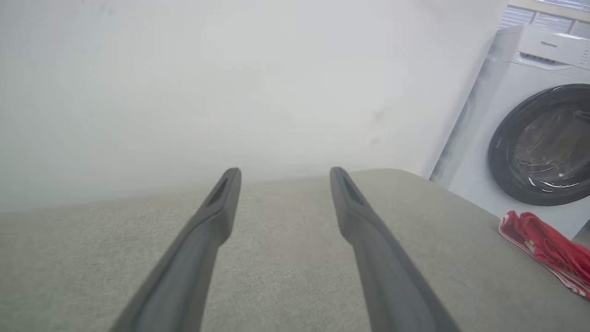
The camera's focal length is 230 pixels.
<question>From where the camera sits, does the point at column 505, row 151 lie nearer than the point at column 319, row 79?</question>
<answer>No.</answer>
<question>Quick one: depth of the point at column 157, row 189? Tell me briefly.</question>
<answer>Close to 516 mm.</answer>
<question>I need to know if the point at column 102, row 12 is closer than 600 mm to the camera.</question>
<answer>Yes.</answer>
